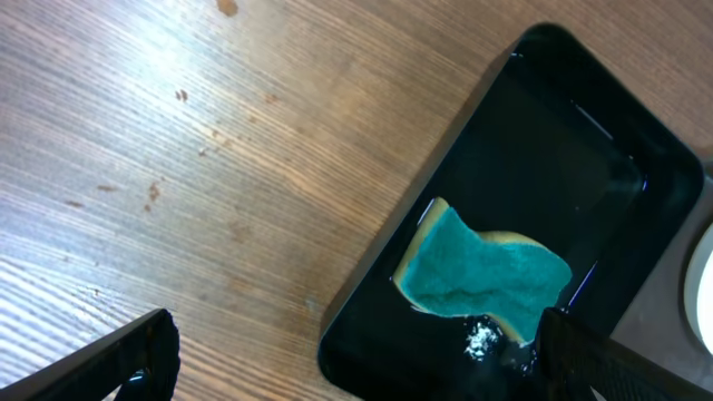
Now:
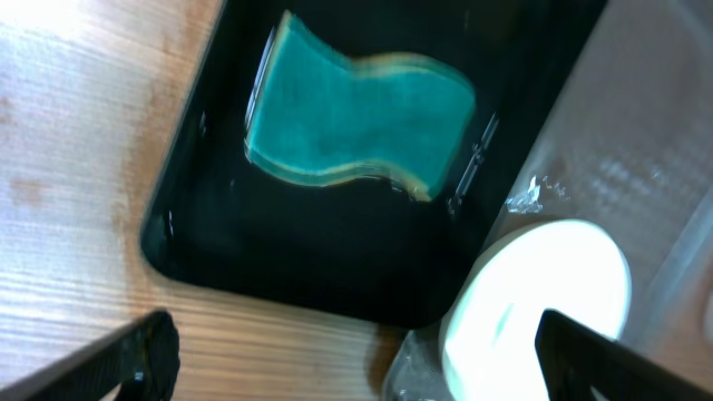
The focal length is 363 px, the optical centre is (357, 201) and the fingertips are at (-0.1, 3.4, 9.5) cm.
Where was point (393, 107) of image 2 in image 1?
[509, 274]
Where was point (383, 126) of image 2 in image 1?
[499, 287]
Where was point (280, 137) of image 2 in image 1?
[424, 285]
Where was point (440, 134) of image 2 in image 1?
[539, 300]
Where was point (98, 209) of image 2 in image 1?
[275, 311]
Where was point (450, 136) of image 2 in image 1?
[546, 303]
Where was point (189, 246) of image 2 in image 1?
[334, 353]
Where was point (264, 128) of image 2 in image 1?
[415, 276]
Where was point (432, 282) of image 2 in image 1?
out of view
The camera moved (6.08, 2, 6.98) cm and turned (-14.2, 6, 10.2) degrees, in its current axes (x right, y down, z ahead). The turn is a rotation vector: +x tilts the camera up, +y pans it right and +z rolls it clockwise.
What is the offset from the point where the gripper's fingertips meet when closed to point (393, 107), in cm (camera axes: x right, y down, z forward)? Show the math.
Same point in image 1: (509, 274)
Lens distortion: small
Corrected for the turn = (509, 274) rotated by (14.2, -6, -10.2) degrees = (467, 159)
Disparity in x = 467 - 393 = 74 px
Pixels from centre = 467 - 357 = 110 px
Depth = (focal length · move right - pixels from centre · move ahead) / disparity = (363 · 6.08 - 110 · 6.98) / 74 = (2207.04 - 767.8) / 74 = 1439.24 / 74 = 19.4 cm
Right of the camera = (x - centre x) · depth / focal length = (393 - 357) · 19.4 / 363 = 1.9 cm
Down from the camera = (y - centre y) · depth / focal length = (107 - 201) · 19.4 / 363 = -5.0 cm
Offset = (right, down, depth) - fingertips = (1.9, -5.0, 19.4) - (-0.1, 3.4, 9.5) = (2.0, -8.4, 9.9) cm
Between the fingers? no
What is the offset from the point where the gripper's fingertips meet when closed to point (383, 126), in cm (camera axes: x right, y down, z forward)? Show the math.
Same point in image 1: (499, 287)
Lens distortion: small
Corrected for the turn = (499, 287) rotated by (14.2, -6, -10.2) degrees = (459, 173)
Disparity in x = 459 - 383 = 76 px
Pixels from centre = 459 - 357 = 102 px
Depth = (focal length · move right - pixels from centre · move ahead) / disparity = (363 · 6.08 - 102 · 6.98) / 76 = (2207.04 - 711.96) / 76 = 1495.08 / 76 = 19.7 cm
Right of the camera = (x - centre x) · depth / focal length = (383 - 357) · 19.7 / 363 = 1.4 cm
Down from the camera = (y - centre y) · depth / focal length = (126 - 201) · 19.7 / 363 = -4.1 cm
Offset = (right, down, depth) - fingertips = (1.4, -4.1, 19.7) - (-0.1, 3.4, 9.5) = (1.5, -7.5, 10.2) cm
Between the fingers? no
